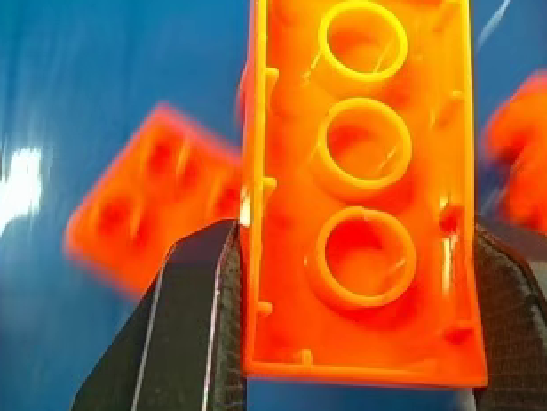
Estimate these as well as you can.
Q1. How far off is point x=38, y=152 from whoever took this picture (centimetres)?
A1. 15.0

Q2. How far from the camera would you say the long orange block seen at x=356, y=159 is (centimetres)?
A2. 10.0

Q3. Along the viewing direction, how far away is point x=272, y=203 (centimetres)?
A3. 9.7

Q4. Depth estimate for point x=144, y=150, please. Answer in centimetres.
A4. 13.4

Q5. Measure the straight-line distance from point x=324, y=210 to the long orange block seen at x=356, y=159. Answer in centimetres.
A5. 0.9

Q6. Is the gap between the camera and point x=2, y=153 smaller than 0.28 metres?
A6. yes

